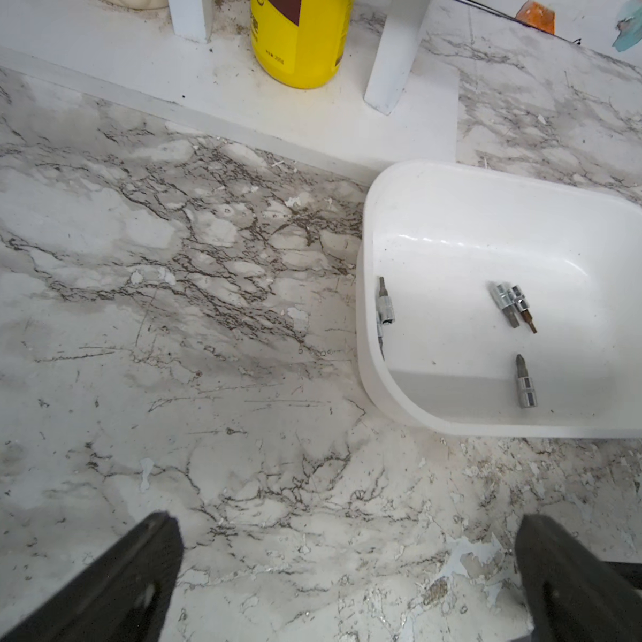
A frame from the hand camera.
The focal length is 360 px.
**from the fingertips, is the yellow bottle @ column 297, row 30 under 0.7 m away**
yes

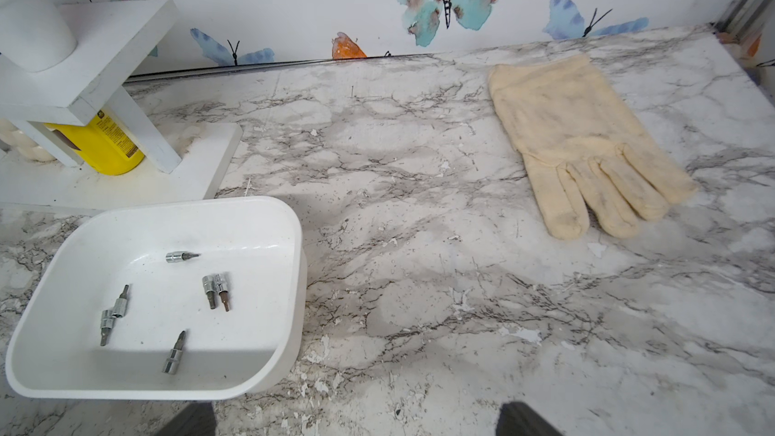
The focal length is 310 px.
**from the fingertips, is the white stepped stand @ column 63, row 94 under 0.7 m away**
yes

